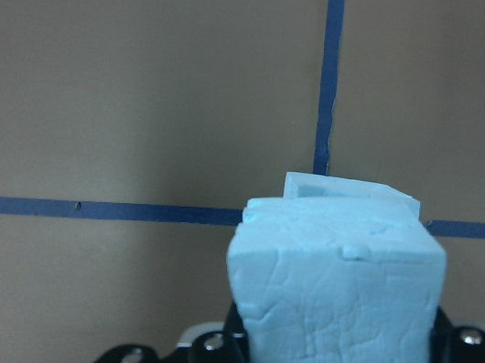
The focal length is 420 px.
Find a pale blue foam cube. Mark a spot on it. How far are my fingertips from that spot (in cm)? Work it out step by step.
Where the fingertips would meet: at (328, 297), depth ≈ 16.0 cm
Pale blue foam cube: at (338, 291), depth ≈ 12.0 cm
Forward = object depth - fingertip depth = 12.0 - 16.0 = -4.0 cm
Right of the fingertips ≈ 0.0 cm
Down from the fingertips ≈ -1.6 cm
Distance = sqrt(forward^2 + right^2 + down^2) = sqrt((-4.0)^2 + 0.0^2 + (-1.6)^2) = 4.3 cm
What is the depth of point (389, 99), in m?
0.253
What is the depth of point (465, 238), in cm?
26.0
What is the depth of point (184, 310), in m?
0.252
